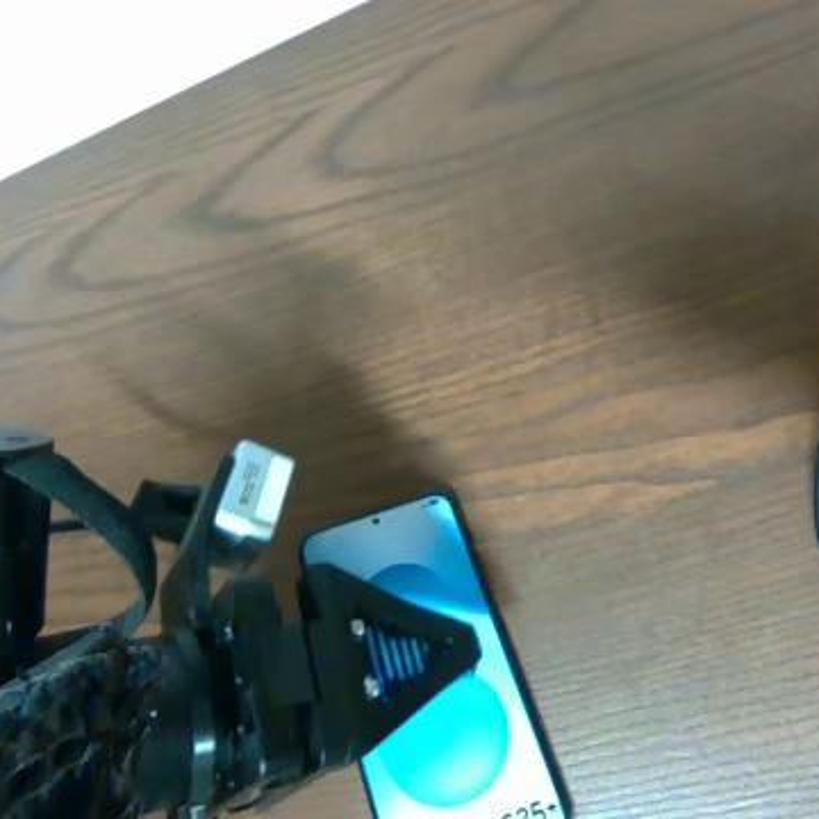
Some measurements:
Q1. Compute the distance between the fingertips and the phone at <460, 763>.
A1. Looks like 0.255 m.

